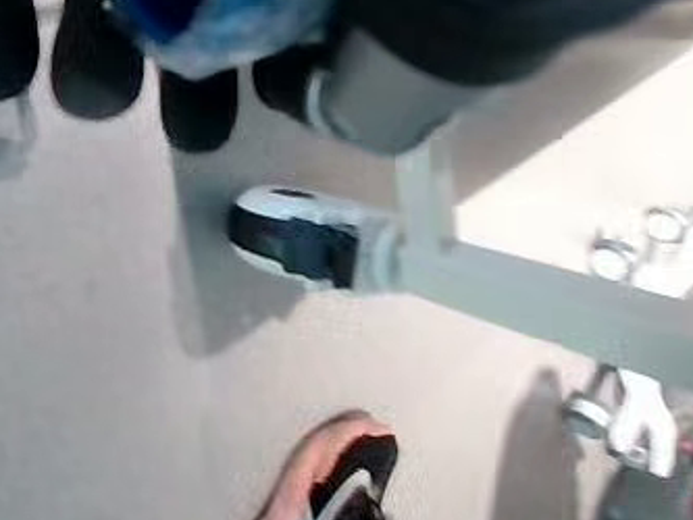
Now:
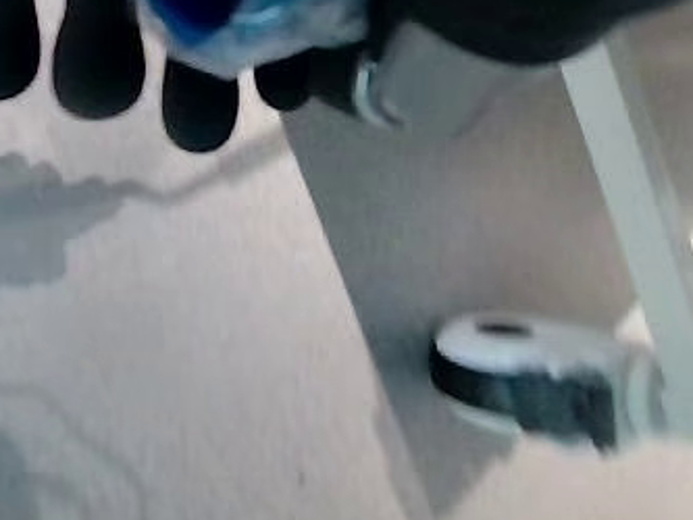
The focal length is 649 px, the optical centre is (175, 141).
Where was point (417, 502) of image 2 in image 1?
[193, 333]
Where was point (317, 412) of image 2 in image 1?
[117, 236]
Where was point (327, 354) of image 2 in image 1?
[137, 187]
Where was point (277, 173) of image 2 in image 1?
hidden
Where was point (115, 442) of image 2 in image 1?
out of view
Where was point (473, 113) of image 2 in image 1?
on the gripper
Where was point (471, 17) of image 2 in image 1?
on the gripper
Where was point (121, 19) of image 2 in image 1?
on the gripper
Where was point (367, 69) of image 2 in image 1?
on the gripper
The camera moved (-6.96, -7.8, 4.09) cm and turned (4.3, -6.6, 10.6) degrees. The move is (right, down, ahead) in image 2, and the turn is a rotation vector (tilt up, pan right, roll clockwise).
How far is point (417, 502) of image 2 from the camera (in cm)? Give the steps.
Same point in image 1: (193, 333)
Lens distortion: small
Corrected for the turn = (193, 333) rotated by (-4.3, 6.6, -10.6) degrees = (311, 376)
Parallax in y = 376 - 502 = -126 px
Pixels from centre = 376 - 141 = 235 px
Depth = (focal length * move down - pixels from centre * move ahead) / parallax = (649 * (-7.8) - 235 * 4.09) / (-126) = (-5062.2 - 961.15) / (-126) = -6023.35 / (-126) = 47.8 cm
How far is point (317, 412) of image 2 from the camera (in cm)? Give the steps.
Same point in image 1: (117, 236)
Lens distortion: small
Corrected for the turn = (117, 236) rotated by (-4.3, 6.6, -10.6) degrees = (214, 288)
Parallax in y = 288 - 412 = -124 px
Pixels from centre = 288 - 141 = 147 px
Depth = (focal length * move down - pixels from centre * move ahead) / parallax = (649 * (-7.8) - 147 * 4.09) / (-124) = (-5062.2 - 601.23) / (-124) = -5663.43 / (-124) = 45.7 cm
